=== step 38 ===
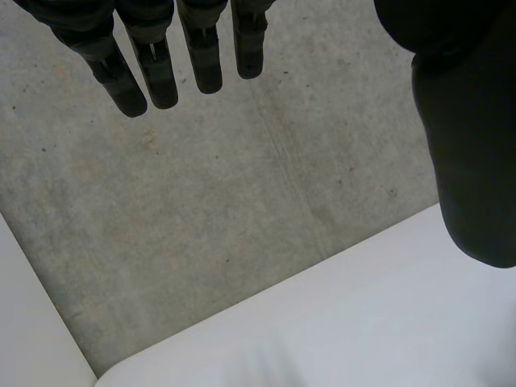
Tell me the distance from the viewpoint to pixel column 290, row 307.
Pixel column 290, row 307 sits about 59.8 centimeters away.
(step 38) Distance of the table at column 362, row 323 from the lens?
The table at column 362, row 323 sits about 46.5 centimeters away.
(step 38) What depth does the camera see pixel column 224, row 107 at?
Estimated at 67.2 centimeters.
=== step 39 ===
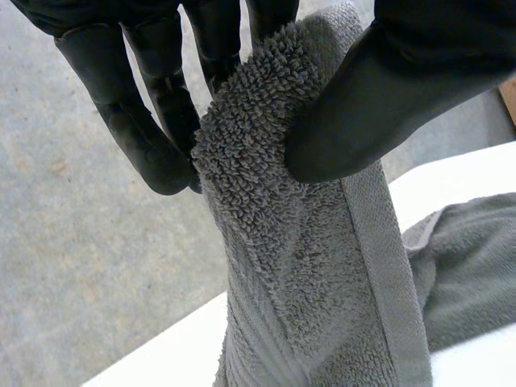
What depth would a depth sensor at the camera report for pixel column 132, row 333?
Maybe 65.5 centimeters.
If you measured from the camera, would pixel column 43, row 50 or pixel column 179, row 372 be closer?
Pixel column 179, row 372 is closer.
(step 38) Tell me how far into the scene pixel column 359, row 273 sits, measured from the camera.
Approximately 60.7 centimeters.
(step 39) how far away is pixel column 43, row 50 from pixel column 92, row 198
Close to 32.5 centimeters.
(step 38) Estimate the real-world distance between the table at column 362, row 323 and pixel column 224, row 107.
Somewhere around 48.7 centimeters.
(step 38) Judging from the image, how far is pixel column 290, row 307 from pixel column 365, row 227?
Close to 28.4 centimeters.
